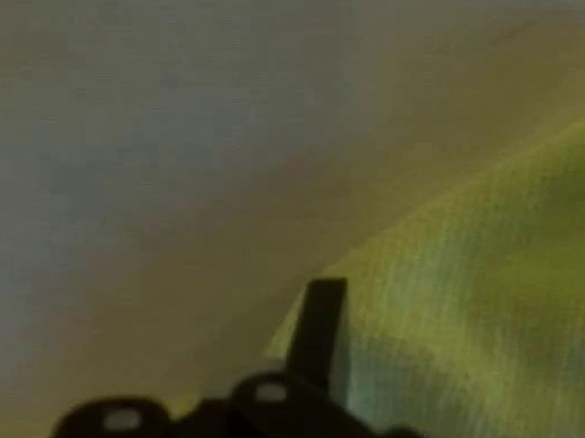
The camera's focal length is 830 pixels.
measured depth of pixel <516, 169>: 175 mm
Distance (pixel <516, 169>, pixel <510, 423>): 54 mm
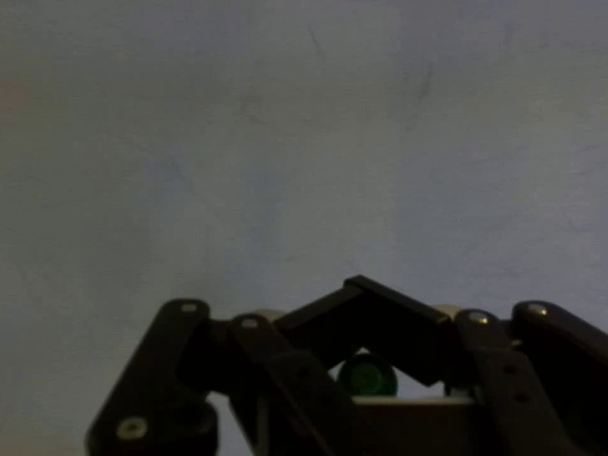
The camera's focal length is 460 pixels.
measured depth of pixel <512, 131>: 221 mm
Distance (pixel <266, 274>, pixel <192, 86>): 94 mm
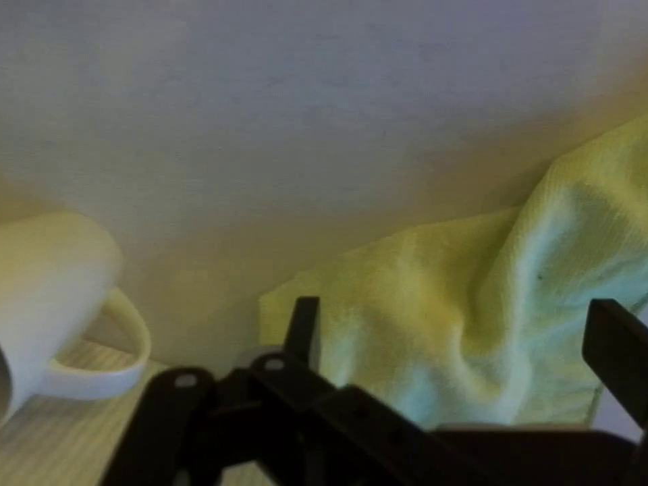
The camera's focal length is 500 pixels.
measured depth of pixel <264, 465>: 116 mm
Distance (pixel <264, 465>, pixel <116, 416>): 192 mm
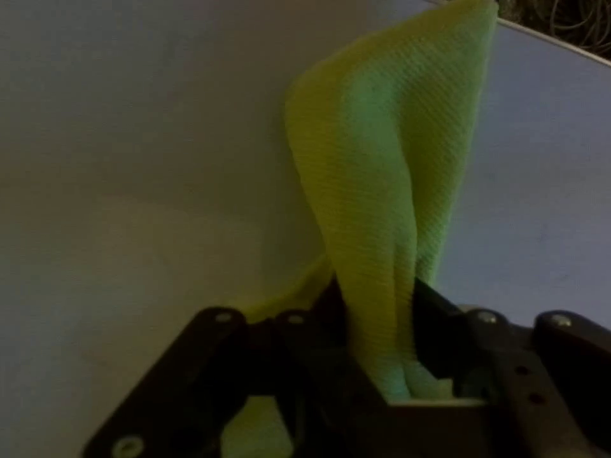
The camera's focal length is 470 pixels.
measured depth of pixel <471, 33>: 140 mm
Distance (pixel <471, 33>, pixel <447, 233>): 64 mm
